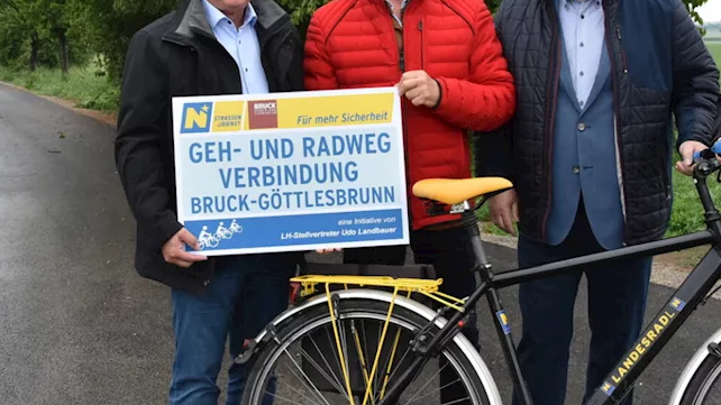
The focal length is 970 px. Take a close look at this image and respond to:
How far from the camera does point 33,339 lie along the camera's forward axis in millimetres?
5778

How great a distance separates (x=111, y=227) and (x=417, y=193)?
6.94 m

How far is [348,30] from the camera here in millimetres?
3280

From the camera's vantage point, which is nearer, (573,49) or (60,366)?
(573,49)

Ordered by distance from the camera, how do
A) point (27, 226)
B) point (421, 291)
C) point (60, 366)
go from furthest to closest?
point (27, 226), point (60, 366), point (421, 291)

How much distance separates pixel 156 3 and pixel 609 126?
17334 millimetres

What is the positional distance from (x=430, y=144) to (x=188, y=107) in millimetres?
819

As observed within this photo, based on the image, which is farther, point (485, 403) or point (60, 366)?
point (60, 366)

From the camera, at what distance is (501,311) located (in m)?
3.15

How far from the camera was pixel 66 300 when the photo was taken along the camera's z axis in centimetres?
670

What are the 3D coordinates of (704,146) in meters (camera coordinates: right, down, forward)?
(1.12, -0.18, 3.15)

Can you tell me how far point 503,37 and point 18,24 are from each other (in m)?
53.8

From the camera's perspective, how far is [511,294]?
6.42 meters

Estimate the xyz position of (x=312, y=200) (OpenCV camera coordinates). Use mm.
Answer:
(-156, -8, 3162)

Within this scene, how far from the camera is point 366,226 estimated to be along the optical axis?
317 cm

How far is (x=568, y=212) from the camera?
3.30m

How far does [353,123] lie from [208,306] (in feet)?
2.64

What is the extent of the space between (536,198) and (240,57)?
44.0 inches

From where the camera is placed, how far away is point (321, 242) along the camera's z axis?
10.4 ft

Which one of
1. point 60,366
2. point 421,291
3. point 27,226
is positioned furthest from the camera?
point 27,226

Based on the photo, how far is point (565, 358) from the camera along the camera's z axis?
11.5 ft

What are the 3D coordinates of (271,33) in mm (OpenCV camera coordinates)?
(-307, -582, 3295)
